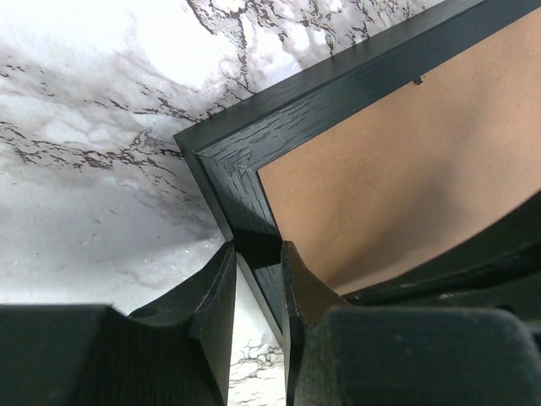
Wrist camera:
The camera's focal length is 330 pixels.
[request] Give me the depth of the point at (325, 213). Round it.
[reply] 16 centimeters
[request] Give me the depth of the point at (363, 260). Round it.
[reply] 19 centimeters
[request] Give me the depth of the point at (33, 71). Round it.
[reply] 10 centimeters
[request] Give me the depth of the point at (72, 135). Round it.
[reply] 11 centimeters
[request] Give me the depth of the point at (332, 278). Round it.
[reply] 18 centimeters
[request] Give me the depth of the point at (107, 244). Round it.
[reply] 13 centimeters
